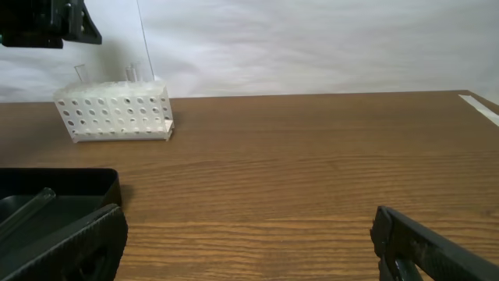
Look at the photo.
What's the approach distance from the fingertips to the white perforated rack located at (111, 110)? (in cm) Around 31.0cm
is the white perforated rack left of the jaws Yes
